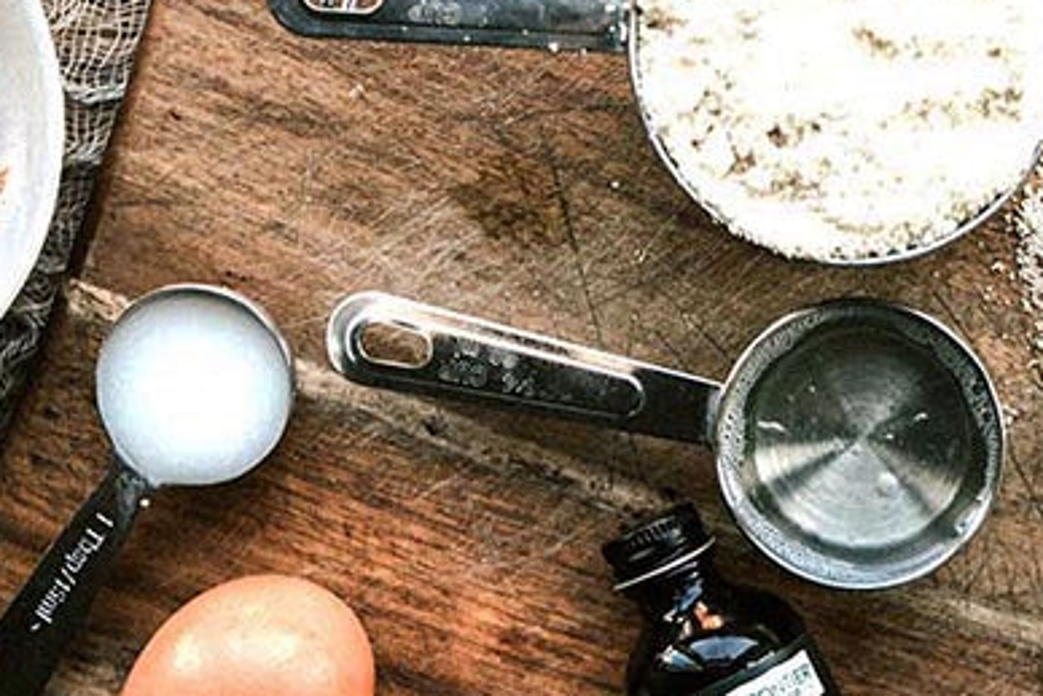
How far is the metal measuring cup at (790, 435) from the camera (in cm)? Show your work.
Endpoints: (331, 367), (987, 376)
True size: about 13.7 cm
Size in the image = sqrt((987 - 331)^2 + (376 - 367)^2) = 656 px
Focal length: about 2270 px
Distance = focal length * true size / size in the image = 2270 * 13.7 / 656 = 47.4 cm
